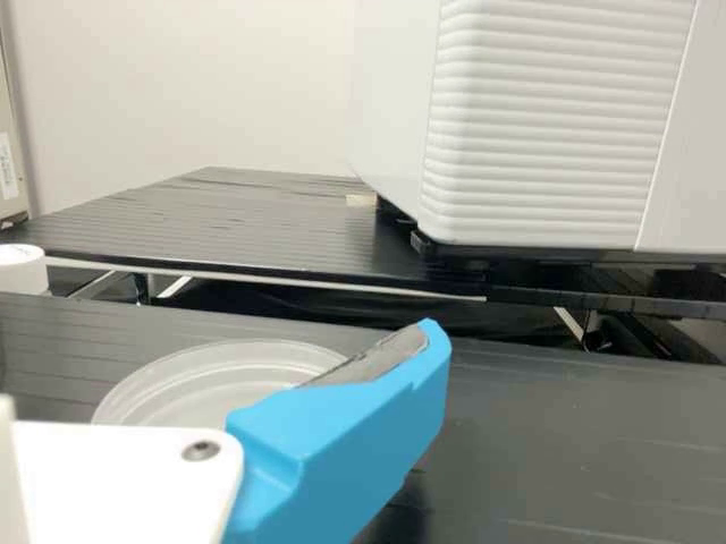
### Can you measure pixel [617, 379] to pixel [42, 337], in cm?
approximately 27.5 centimeters

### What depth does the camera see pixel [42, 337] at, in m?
approximately 0.250 meters

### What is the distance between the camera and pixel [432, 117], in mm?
approximately 294 millimeters

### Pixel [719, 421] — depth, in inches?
approximately 8.3 inches

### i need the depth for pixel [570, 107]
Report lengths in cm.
approximately 27.4 centimeters

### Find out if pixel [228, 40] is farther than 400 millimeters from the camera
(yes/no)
yes

